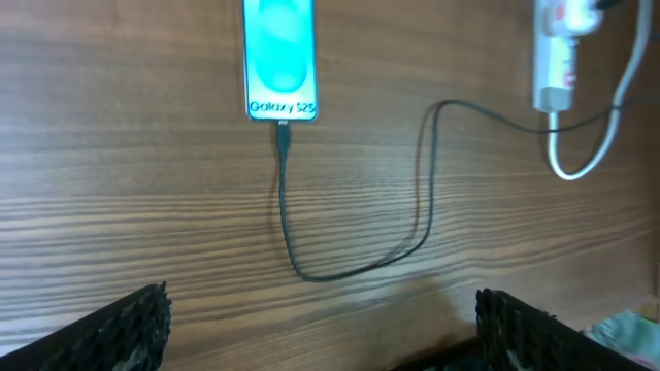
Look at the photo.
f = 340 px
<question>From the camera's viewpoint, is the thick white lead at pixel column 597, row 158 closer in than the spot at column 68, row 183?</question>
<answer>No.</answer>
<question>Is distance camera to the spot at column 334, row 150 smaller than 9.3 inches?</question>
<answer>No.</answer>
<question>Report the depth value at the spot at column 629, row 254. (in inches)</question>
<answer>About 25.4 inches.</answer>
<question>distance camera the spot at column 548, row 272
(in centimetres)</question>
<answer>About 53.2 centimetres.</answer>
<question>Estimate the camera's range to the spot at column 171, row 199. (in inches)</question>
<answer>About 11.3 inches.</answer>
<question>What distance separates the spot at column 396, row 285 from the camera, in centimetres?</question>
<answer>About 39.9 centimetres.</answer>
